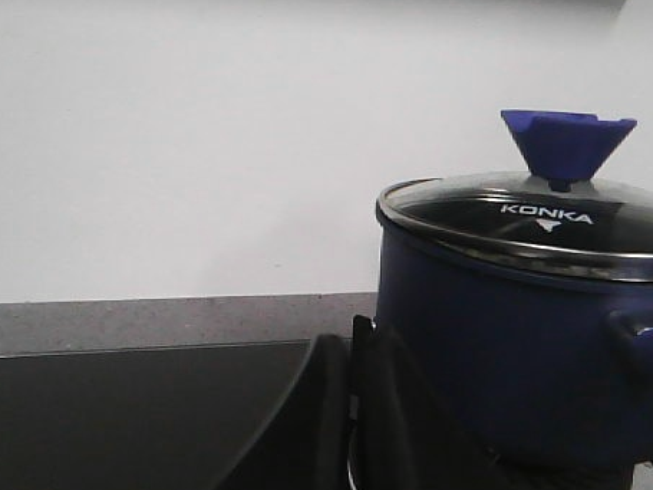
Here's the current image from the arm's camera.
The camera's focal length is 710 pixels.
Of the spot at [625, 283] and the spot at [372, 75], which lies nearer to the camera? The spot at [625, 283].
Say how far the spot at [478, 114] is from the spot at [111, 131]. ~0.298 m.
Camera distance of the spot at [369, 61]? ~0.559 m.
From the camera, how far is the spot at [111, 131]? ~0.535 m.
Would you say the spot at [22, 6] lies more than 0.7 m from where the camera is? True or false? False.
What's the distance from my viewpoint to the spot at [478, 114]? ~0.592 m.
